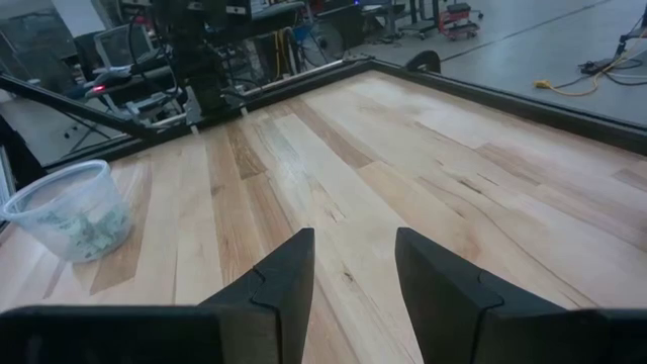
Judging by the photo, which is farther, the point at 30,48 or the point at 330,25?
the point at 330,25

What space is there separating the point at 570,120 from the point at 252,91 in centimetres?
61.0

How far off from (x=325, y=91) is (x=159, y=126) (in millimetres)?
360

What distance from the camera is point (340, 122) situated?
549 millimetres

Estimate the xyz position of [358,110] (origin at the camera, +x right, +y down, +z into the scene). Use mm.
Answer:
(59, -128, 574)

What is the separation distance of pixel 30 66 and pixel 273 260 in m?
4.623

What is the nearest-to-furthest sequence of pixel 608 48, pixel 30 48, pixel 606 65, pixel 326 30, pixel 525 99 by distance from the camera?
1. pixel 525 99
2. pixel 606 65
3. pixel 608 48
4. pixel 30 48
5. pixel 326 30

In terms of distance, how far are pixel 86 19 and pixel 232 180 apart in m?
4.031

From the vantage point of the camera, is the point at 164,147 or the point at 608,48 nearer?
the point at 164,147

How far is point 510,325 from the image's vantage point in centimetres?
5.1

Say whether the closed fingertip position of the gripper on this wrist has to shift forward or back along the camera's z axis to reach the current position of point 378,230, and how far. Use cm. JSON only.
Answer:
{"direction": "forward", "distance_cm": 20.5}

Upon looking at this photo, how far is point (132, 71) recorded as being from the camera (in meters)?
1.129

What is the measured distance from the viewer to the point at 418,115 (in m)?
0.501

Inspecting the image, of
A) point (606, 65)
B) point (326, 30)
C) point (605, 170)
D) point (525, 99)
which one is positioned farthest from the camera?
point (326, 30)

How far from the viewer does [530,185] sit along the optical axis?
31.9cm

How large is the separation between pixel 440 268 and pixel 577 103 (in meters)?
2.714

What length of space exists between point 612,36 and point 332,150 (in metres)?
3.841

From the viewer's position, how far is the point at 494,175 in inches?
13.54

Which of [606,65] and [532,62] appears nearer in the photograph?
[606,65]

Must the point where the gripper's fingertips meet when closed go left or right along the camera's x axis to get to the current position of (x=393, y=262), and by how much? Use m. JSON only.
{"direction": "right", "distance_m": 0.049}

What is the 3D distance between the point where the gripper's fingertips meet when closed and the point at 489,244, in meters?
0.209

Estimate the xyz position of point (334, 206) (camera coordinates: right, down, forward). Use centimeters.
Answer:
(1.1, 2.5, 35.9)

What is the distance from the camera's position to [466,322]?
0.064m

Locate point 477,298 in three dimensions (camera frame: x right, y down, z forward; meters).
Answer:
(0.029, 0.022, 0.062)

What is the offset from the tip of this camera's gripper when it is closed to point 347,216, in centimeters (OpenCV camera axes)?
(1.3, 1.6, 23.1)

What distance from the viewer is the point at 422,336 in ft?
0.278

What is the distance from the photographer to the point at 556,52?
2.981m
